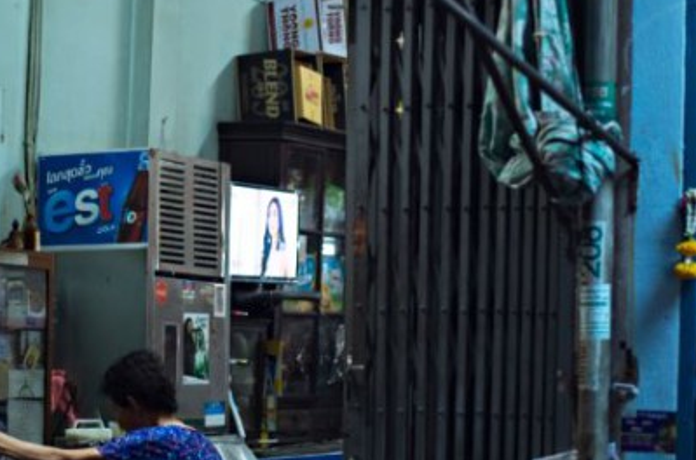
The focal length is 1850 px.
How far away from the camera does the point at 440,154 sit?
6048 millimetres

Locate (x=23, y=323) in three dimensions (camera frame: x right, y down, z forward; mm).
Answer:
(-1549, 446, 8756)

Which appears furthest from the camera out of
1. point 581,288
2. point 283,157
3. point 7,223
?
point 283,157

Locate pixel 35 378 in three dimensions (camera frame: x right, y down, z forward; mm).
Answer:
(-1498, 716, 8796)

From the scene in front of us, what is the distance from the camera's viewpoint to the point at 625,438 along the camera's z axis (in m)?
5.69

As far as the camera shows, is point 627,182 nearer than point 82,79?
Yes

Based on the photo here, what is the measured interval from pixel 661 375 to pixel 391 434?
0.92m

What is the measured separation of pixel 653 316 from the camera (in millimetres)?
5694

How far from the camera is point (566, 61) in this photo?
5.44m

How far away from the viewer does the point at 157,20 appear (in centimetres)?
1159

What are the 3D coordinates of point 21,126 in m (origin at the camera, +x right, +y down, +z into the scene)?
(-1.83, -0.58, 10.30)

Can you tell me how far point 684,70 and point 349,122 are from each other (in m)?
1.12

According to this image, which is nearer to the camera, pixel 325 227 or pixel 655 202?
pixel 655 202

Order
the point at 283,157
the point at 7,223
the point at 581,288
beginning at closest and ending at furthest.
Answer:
the point at 581,288
the point at 7,223
the point at 283,157

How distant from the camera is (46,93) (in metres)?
10.6

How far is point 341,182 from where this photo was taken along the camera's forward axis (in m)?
13.1

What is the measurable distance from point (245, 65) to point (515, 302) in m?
6.59

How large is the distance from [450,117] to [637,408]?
3.65ft

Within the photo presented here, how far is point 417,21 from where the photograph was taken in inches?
241

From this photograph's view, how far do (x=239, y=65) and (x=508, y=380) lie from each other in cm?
668

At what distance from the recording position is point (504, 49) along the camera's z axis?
13.6 feet

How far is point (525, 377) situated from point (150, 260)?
3.93 meters

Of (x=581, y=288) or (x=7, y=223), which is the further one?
(x=7, y=223)
